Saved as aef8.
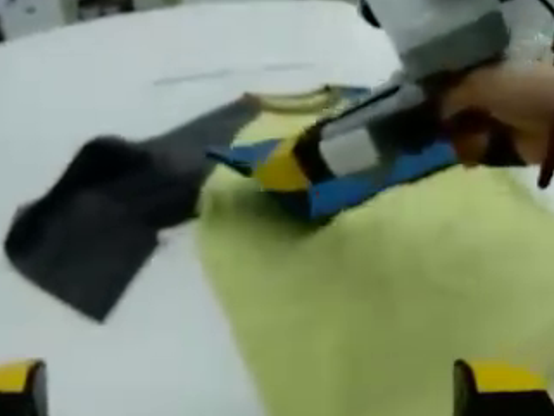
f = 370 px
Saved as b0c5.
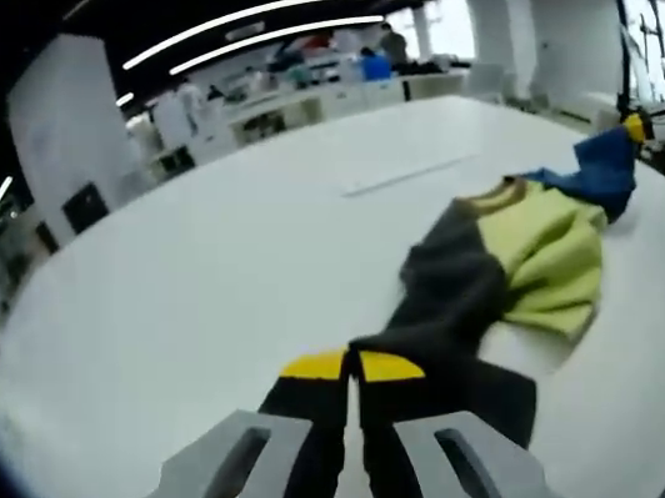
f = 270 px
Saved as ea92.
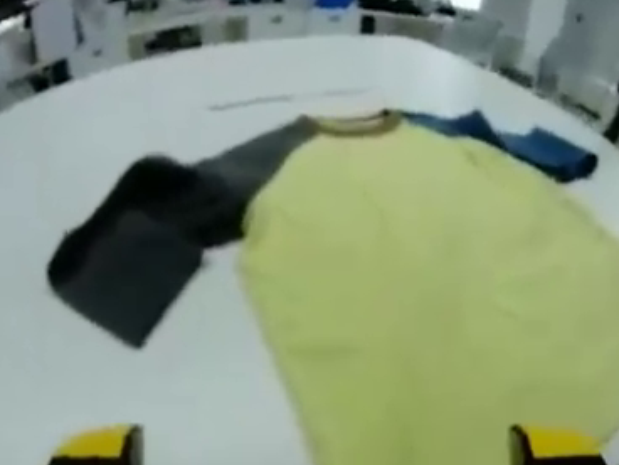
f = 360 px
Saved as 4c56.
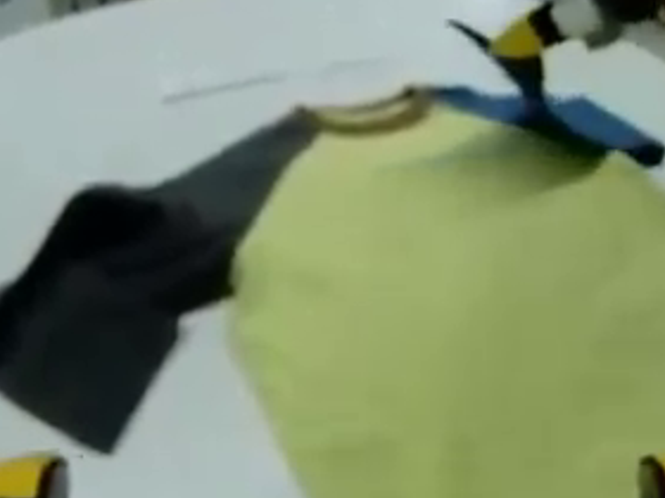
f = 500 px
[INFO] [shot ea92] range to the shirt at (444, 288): 0.23 m.
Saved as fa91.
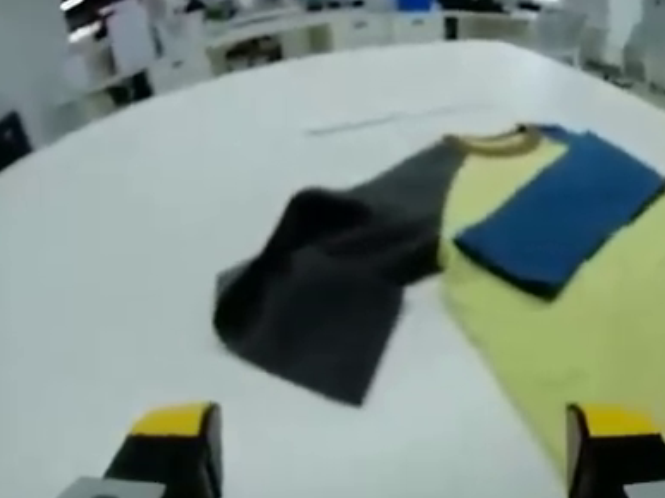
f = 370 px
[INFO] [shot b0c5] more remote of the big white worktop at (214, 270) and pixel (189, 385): The big white worktop at (214, 270).
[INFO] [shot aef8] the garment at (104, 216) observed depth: 0.27 m.
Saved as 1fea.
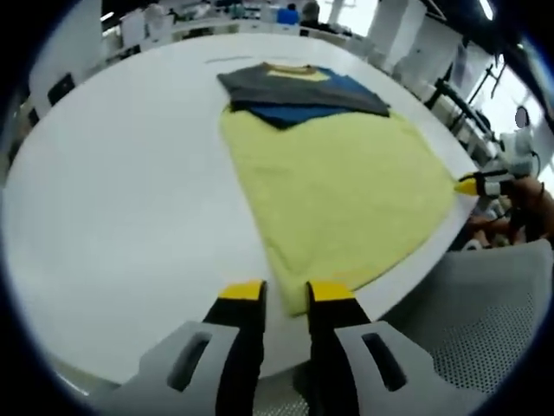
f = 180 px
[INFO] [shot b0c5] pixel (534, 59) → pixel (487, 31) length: 0.88 m.
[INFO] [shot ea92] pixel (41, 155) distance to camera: 0.43 m.
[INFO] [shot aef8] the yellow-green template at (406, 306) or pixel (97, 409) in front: Pixel (97, 409).
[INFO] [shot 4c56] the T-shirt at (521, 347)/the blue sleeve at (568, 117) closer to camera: The T-shirt.
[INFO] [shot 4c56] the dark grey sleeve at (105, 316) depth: 0.26 m.
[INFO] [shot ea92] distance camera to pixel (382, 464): 0.14 m.
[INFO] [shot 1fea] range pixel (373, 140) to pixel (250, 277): 0.24 m.
